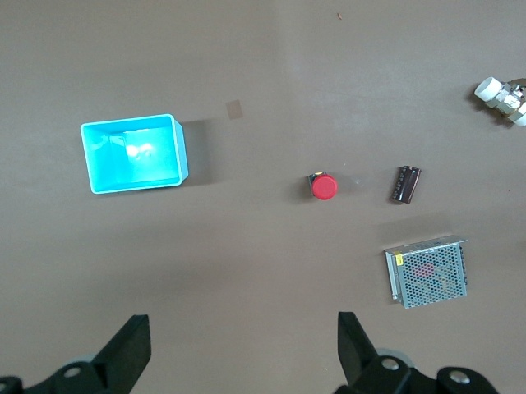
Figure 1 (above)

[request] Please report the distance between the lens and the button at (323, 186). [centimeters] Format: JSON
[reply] {"result_cm": 48.2}
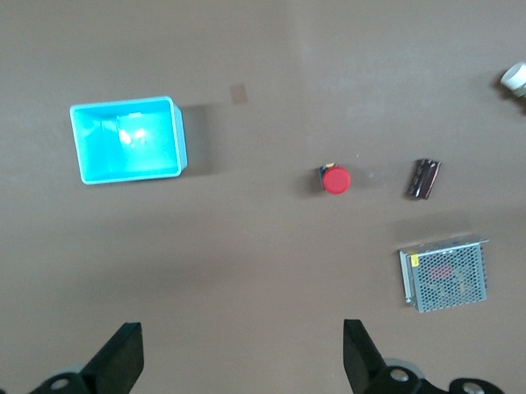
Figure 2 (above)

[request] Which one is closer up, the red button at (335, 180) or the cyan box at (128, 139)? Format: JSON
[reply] {"result": "red button"}
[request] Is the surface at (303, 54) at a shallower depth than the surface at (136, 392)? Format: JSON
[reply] {"result": true}
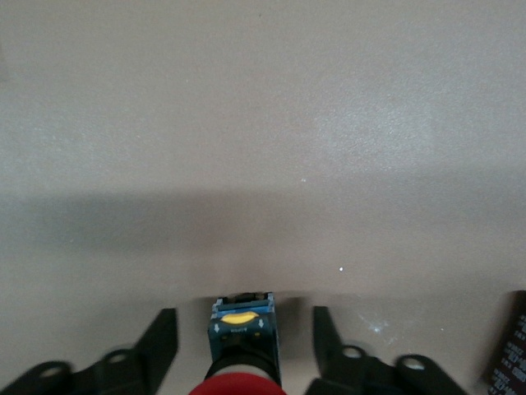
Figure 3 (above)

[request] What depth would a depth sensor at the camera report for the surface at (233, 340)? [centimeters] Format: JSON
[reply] {"result_cm": 13.3}
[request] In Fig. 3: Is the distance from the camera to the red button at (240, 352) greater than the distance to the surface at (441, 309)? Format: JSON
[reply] {"result": false}
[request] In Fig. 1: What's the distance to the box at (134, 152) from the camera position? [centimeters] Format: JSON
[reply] {"result_cm": 55.4}
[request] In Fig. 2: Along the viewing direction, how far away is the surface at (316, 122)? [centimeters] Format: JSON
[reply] {"result_cm": 53.5}
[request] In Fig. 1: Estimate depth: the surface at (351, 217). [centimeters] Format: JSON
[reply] {"result_cm": 56.5}
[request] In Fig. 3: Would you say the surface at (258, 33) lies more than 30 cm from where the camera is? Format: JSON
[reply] {"result": false}
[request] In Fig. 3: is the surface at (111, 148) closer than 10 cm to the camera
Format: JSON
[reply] {"result": false}
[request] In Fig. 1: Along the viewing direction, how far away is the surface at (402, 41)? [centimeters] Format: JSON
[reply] {"result_cm": 52.1}
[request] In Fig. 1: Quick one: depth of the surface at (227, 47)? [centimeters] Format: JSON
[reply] {"result_cm": 52.7}
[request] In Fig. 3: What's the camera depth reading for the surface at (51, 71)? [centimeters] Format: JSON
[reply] {"result_cm": 15.6}
